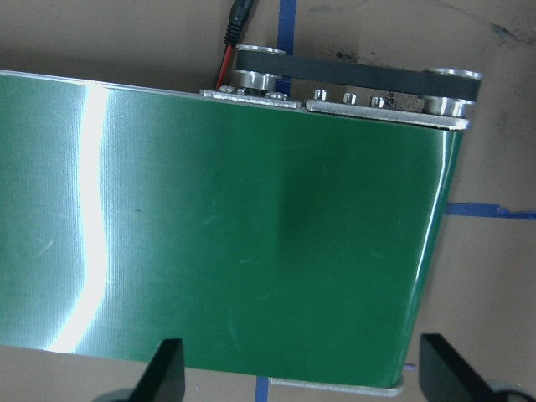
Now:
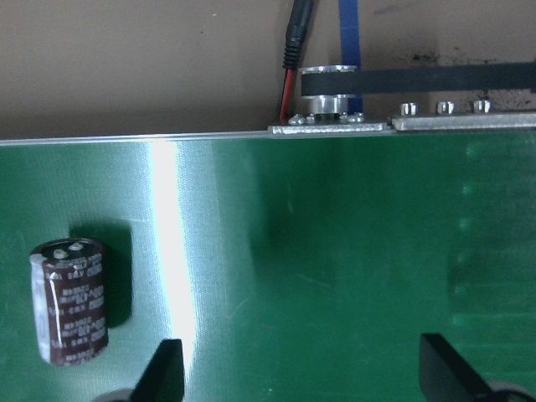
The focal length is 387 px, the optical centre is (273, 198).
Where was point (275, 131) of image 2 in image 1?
[205, 94]
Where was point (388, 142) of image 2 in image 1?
[299, 118]
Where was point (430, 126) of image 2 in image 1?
[333, 110]
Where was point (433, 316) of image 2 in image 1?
[319, 272]
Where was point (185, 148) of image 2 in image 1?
[120, 97]
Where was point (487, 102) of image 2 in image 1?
[381, 99]
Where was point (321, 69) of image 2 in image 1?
[254, 48]
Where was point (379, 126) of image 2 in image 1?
[294, 104]
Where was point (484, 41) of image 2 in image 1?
[396, 51]
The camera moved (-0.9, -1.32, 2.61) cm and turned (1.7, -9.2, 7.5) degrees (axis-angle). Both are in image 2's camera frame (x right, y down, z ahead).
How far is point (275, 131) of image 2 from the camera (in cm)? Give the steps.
Same point in image 1: (205, 94)
Lens distortion: small
Corrected for the turn = (205, 94) rotated by (-1.7, 9.2, -7.5) degrees = (256, 113)
Parallax in x = 256 - 275 = -19 px
Pixels from centre = 256 - 273 = -17 px
Depth = (focal length * move right - pixels from centre * move ahead) / parallax = (387 * (-0.9) - (-17) * 2.61) / (-19) = (-348.3 - (-44.37)) / (-19) = -303.93 / (-19) = 16.0 cm
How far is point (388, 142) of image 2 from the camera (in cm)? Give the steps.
Same point in image 1: (299, 118)
Lens distortion: small
Corrected for the turn = (299, 118) rotated by (-1.7, 9.2, -7.5) degrees = (352, 121)
Parallax in x = 352 - 388 = -36 px
Pixels from centre = 352 - 273 = 79 px
Depth = (focal length * move right - pixels from centre * move ahead) / parallax = (387 * (-0.9) - 79 * 2.61) / (-36) = (-348.3 - 206.19) / (-36) = -554.49 / (-36) = 15.4 cm
